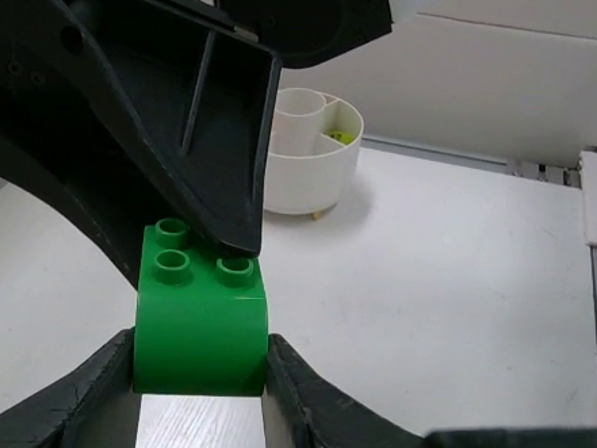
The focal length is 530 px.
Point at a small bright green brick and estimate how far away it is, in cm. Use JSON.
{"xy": [203, 306], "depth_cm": 12.8}
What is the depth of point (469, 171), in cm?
68.5
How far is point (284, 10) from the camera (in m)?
0.224
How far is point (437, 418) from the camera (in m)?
0.446
